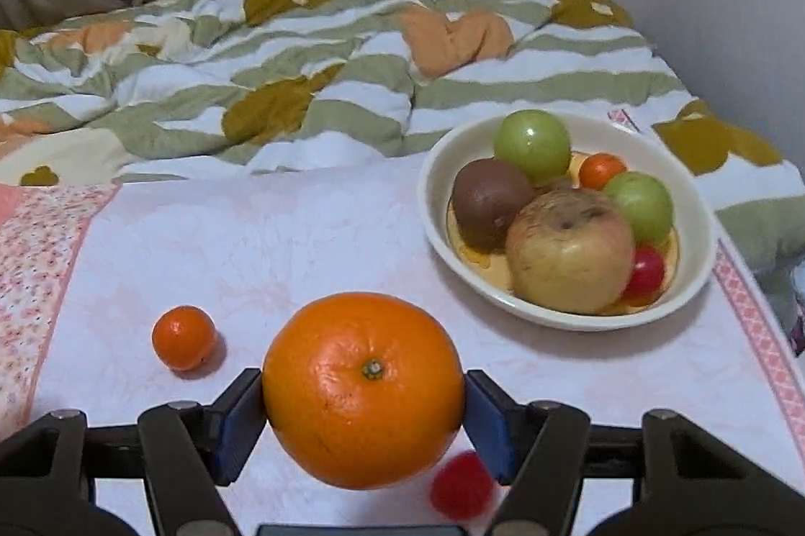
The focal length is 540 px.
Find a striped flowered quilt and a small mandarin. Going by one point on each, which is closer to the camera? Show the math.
Striped flowered quilt: at (283, 54), depth ≈ 91.1 cm
Small mandarin: at (184, 338), depth ≈ 28.2 cm
Depths: 28.2 < 91.1
Closer: small mandarin
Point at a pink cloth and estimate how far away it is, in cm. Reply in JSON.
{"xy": [283, 255], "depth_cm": 35.5}
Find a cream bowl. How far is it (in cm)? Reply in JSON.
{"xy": [693, 236], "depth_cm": 30.9}
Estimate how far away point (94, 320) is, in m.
0.33
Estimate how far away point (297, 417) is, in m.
0.12
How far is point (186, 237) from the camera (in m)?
0.38
